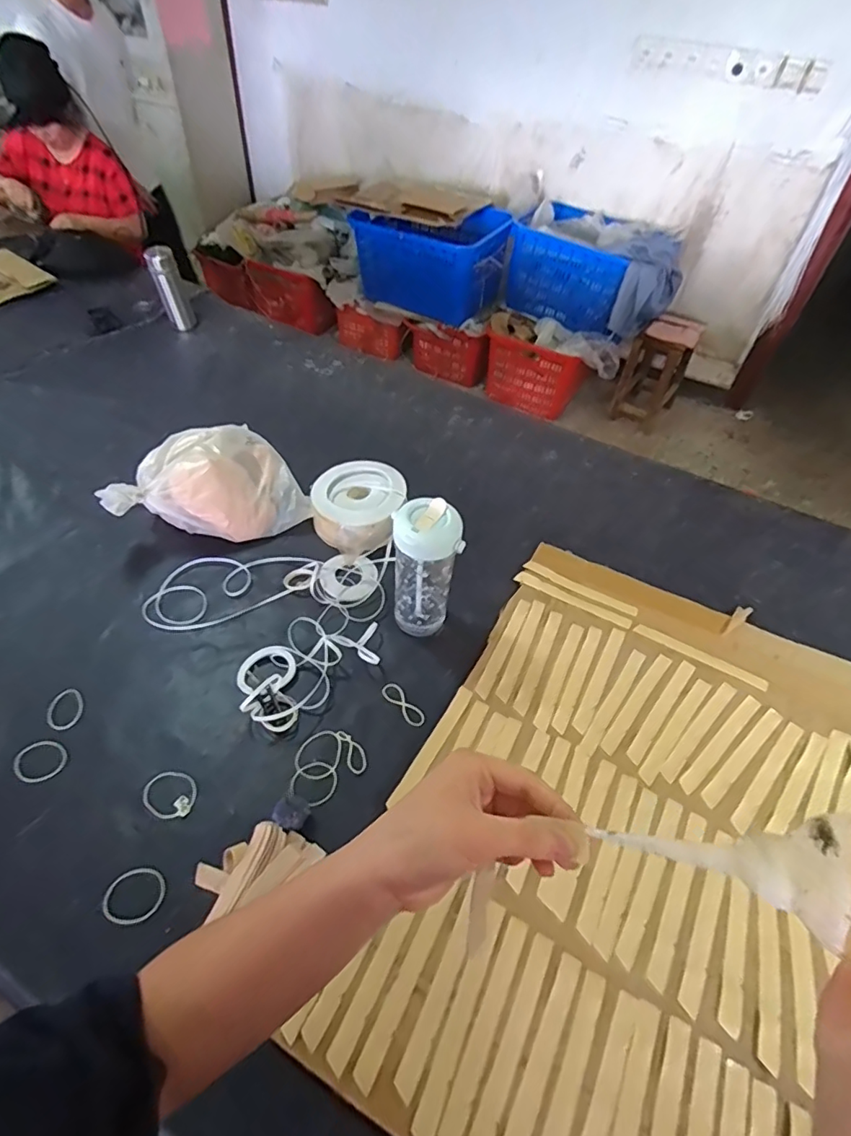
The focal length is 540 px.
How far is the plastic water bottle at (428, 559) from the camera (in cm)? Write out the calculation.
Endpoints: (425, 497), (425, 637)
Physical span ~ 19.5 cm
Apparent span = 637 - 497 = 140 px
Distance from the camera = focal length * physical span / apparent span = 540 * 19.5 / 140 = 75.2 cm
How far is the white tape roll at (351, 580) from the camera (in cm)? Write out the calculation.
Endpoints: (316, 580), (379, 580)
Physical span ~ 10.2 cm
Apparent span = 379 - 316 = 63 px
Distance from the camera = focal length * physical span / apparent span = 540 * 10.2 / 63 = 87.4 cm
